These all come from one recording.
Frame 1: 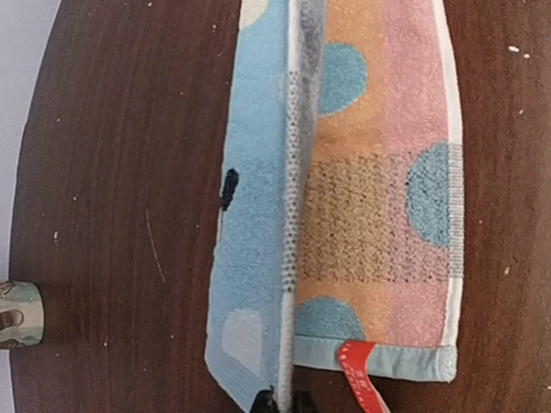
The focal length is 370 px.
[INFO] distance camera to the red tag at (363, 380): 15.3 cm
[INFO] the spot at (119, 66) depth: 31.8 cm
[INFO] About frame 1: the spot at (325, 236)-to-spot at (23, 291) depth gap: 16.5 cm
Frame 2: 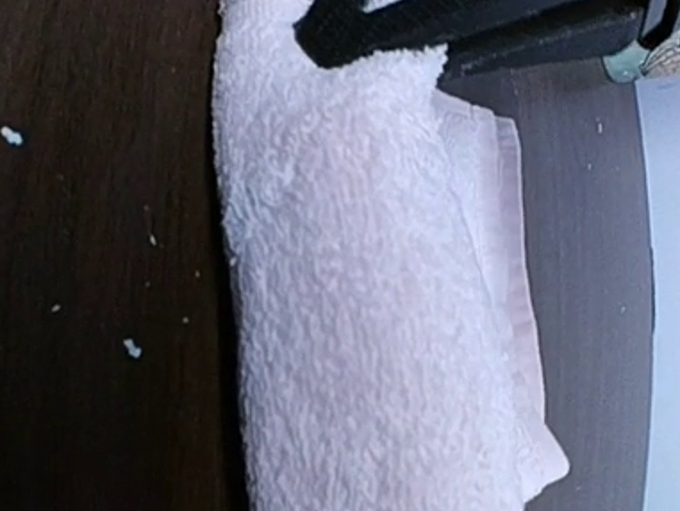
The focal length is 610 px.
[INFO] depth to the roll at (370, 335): 11.1 cm
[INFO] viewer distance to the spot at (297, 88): 12.5 cm
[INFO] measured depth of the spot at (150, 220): 12.7 cm
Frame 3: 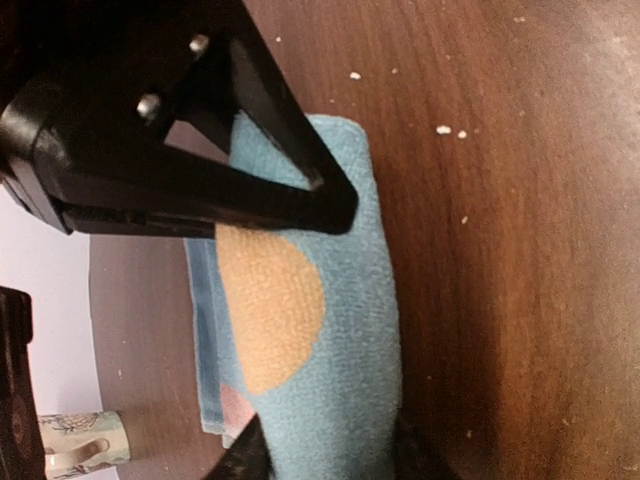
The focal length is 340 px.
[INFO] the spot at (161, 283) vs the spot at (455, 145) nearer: The spot at (455, 145)
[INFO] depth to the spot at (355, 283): 8.7 cm
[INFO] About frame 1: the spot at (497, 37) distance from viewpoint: 14.5 cm
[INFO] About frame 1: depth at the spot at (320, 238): 18.3 cm
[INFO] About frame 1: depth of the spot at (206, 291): 22.1 cm
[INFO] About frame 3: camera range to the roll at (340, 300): 8.4 cm
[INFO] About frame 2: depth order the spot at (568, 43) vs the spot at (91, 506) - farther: The spot at (568, 43)
